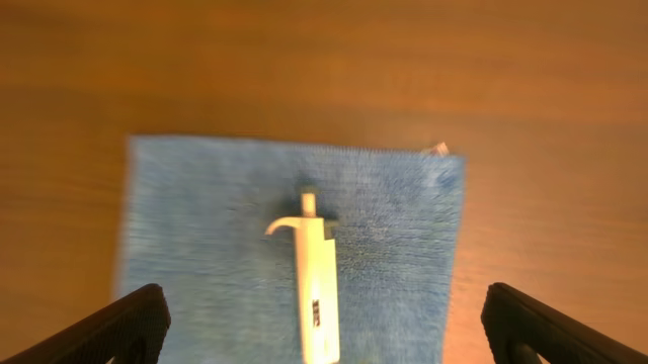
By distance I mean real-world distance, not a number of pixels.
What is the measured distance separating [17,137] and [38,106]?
35mm

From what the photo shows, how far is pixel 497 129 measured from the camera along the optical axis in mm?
272

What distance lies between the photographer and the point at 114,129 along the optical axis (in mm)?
295

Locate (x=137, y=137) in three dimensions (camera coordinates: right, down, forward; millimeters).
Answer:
(-160, -41, 291)

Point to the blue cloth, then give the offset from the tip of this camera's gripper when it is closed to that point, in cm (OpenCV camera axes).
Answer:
[203,222], offset (-9.9, -0.1, 18.9)

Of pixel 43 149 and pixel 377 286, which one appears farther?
pixel 43 149

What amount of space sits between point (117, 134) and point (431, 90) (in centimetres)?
28.0

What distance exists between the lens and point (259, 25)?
0.945 ft

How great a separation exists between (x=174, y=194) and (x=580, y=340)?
0.286m

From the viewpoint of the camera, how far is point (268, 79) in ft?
0.940

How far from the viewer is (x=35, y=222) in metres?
0.299

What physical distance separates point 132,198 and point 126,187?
1.2cm

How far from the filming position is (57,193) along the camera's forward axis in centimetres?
29.8

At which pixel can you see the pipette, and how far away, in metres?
(316,278), 0.258 metres

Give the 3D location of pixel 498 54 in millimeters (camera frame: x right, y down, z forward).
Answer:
(152, -109, 273)

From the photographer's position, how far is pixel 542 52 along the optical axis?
27.1 centimetres

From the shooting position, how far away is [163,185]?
28.8 centimetres

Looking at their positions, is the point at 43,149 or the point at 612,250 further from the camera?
the point at 43,149

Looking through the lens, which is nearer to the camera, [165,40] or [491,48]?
[491,48]
